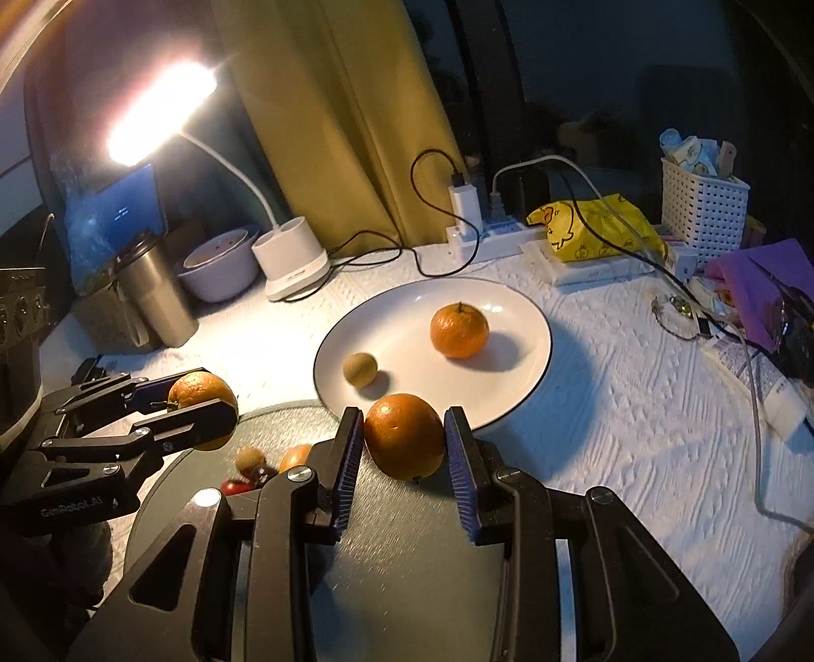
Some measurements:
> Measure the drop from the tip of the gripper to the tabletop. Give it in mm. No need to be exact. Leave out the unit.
69
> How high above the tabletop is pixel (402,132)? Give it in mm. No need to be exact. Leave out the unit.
162
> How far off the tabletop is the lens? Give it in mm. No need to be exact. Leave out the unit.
176
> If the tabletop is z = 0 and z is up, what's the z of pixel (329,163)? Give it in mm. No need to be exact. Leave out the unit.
146
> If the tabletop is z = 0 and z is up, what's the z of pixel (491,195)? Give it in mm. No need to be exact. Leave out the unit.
62
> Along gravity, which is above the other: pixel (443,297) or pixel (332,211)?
pixel (332,211)
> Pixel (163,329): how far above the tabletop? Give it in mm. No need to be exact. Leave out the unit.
44
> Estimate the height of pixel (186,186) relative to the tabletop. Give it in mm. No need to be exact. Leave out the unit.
212
